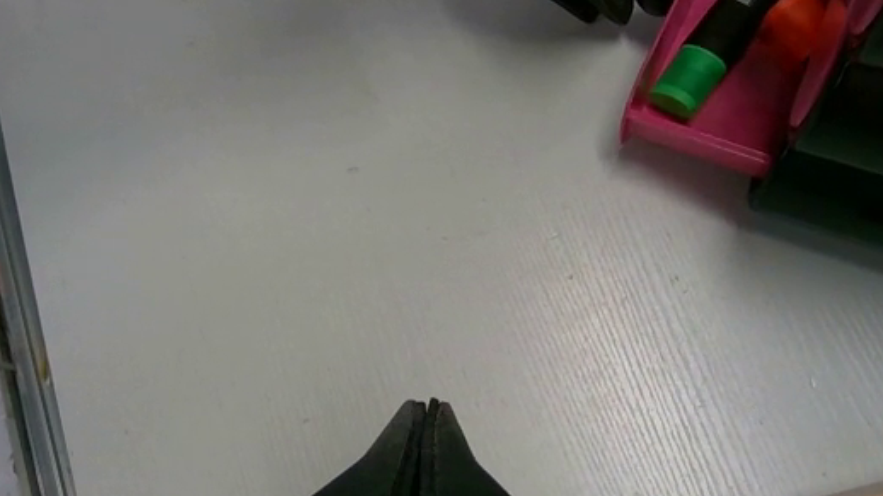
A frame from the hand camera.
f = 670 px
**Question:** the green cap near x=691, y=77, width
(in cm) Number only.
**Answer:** 2.4

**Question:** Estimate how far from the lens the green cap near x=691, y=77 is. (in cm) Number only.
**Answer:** 33.7

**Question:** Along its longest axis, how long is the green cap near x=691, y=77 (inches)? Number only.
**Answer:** 1.5

